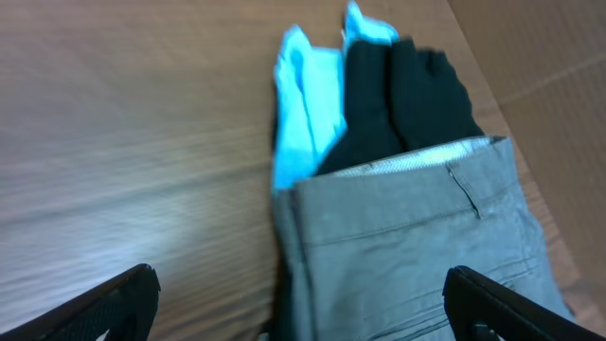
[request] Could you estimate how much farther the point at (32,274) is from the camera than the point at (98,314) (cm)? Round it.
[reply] 9 cm more distance.
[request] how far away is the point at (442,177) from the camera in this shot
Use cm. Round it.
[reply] 23 cm from the camera.
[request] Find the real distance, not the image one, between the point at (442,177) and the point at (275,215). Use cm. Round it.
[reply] roughly 13 cm
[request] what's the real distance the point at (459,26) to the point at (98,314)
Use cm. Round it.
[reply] That's roughly 45 cm.
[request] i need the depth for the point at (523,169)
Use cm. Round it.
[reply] 35 cm.
